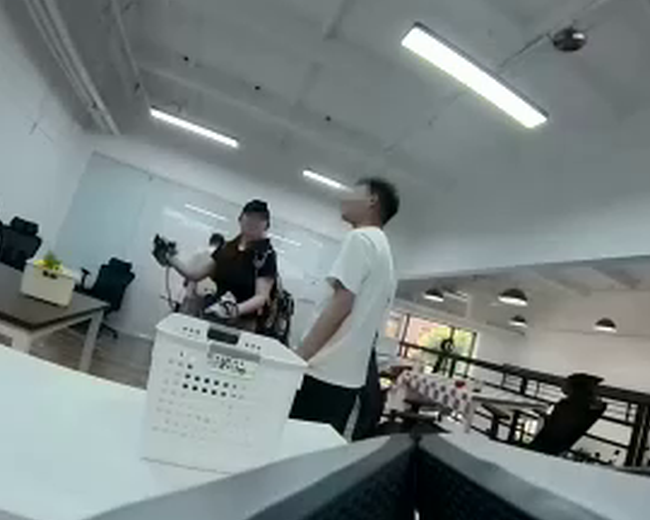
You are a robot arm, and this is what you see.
- Order pixel x=145, y=492 and the basket at x=220, y=391 by distance to the camera: which is closest?
- Pixel x=145, y=492 sits closer.
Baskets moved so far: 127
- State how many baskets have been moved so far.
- 127 baskets
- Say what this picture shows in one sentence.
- Two people stand behind a white perforated plastic basket on a white table in a bright, office-like room.
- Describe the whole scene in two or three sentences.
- A white basket with holes in its sides sits on a white table, with a person in a white T-shirt and a person in a black top and cap standing behind it. Around them are dark office chairs, a desk with a white container on it, and a large glossy board on the wall. Long ceiling lights hang overhead, and a railing and dome-shaped lamps are visible on the right.
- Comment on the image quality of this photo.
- The photo is fairly soft and low in detail, and the people's faces are blurred.
